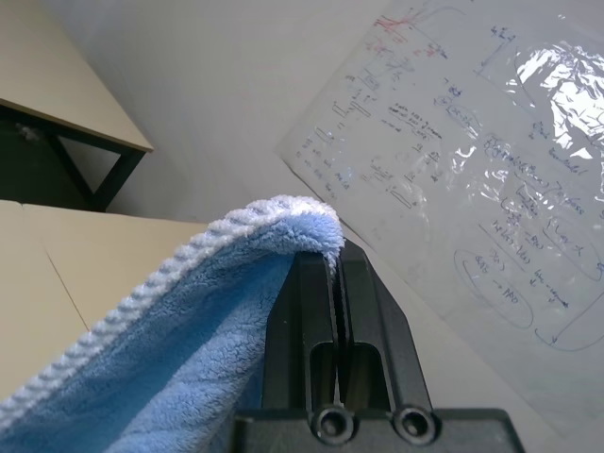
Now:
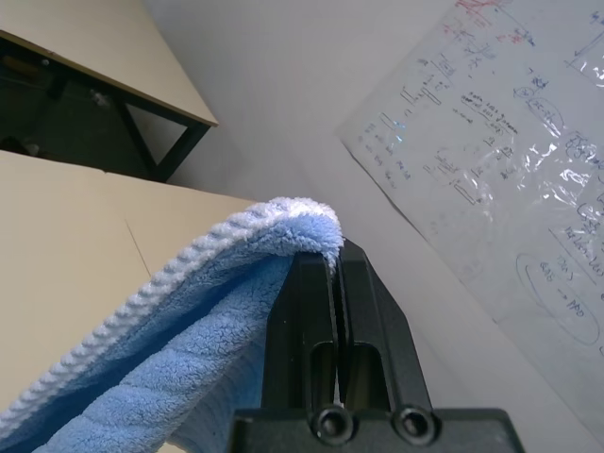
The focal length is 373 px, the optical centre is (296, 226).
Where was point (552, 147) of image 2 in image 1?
[472, 149]
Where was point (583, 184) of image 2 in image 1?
[503, 180]
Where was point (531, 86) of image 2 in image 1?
[448, 94]
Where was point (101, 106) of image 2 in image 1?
[30, 140]
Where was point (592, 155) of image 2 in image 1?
[507, 153]
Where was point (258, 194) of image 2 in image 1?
[201, 217]
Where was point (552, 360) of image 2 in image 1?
[496, 348]
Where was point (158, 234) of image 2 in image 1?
[87, 264]
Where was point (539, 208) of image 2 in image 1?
[468, 205]
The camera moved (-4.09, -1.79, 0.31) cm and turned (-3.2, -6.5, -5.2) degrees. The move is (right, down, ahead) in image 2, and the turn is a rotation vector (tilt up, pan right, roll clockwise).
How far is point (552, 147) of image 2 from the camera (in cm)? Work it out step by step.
Match in image 1: (472, 149)
Lens distortion: small
Corrected for the turn = (472, 149) rotated by (3.2, 6.5, 5.2) degrees = (537, 141)
Disparity in x = 537 − 552 = -15 px
Pixels from centre = 537 − 296 = 241 px
Depth = (focal length × move right − pixels from centre × move ahead) / disparity = (373 × (-4.09) − 241 × 0.31) / (-15) = (-1525.57 − 74.71) / (-15) = -1600.28 / (-15) = 106.7 cm
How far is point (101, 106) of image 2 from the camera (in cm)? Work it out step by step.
Match in image 1: (30, 140)
Lens distortion: small
Corrected for the turn = (30, 140) rotated by (3.2, 6.5, 5.2) degrees = (95, 104)
Disparity in x = 95 − 101 = -6 px, too small to triangulate
Depth ≈ 205.2 cm
